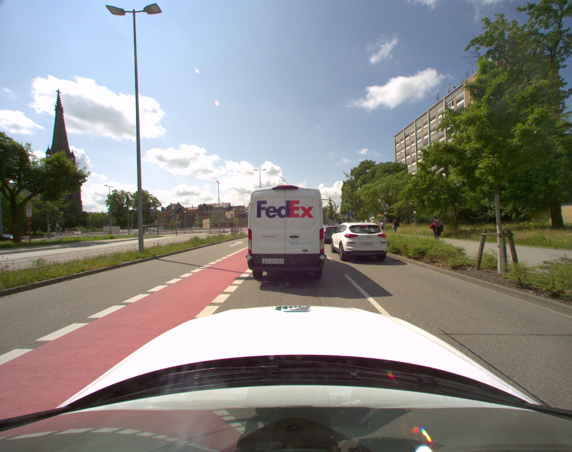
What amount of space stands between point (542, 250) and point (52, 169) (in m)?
38.0

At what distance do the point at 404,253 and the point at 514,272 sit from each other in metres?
4.50

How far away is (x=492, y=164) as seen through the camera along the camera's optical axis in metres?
5.11

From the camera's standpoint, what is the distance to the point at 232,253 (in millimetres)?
11854

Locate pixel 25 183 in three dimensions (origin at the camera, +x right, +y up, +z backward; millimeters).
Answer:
(-27544, 4213, -22256)

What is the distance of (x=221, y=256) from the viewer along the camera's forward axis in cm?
1088

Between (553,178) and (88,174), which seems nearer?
(553,178)

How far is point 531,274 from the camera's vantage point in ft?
15.2

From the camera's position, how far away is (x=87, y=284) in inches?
224

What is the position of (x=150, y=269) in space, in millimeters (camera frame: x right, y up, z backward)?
(-4990, -1567, -7669)

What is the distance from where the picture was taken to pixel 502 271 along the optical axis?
540 cm

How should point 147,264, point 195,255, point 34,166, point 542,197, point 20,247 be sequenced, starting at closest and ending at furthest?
point 147,264 → point 195,255 → point 542,197 → point 20,247 → point 34,166

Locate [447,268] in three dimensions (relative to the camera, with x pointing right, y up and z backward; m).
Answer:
(5.02, -1.38, -6.83)

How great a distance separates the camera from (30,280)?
5.49 m

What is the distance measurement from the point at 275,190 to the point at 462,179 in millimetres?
5399

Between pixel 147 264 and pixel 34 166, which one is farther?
pixel 34 166

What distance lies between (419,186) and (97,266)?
20.8 meters

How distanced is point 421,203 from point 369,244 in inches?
482

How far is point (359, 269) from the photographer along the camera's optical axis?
7.87 m

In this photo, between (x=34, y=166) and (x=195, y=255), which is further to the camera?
(x=34, y=166)

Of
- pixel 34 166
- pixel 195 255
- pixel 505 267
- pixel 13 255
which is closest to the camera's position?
pixel 505 267

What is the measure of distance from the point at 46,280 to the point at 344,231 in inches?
378

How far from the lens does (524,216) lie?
894 inches
